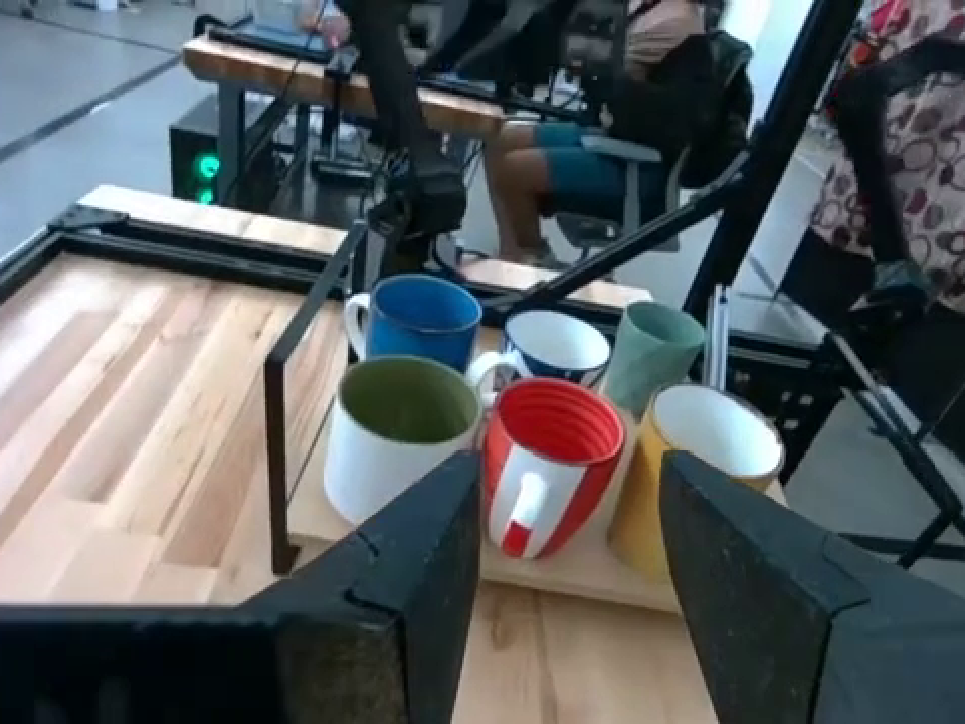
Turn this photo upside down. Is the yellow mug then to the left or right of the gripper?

Left.

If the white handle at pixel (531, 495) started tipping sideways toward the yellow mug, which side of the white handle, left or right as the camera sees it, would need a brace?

Right.

